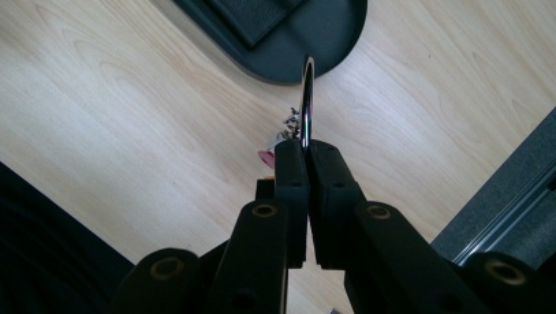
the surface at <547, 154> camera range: 113.3 centimetres
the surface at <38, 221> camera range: 33.5 centimetres
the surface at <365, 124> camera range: 33.0 centimetres
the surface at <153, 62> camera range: 29.9 centimetres
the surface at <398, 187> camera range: 34.3 centimetres
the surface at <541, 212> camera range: 116.1 centimetres
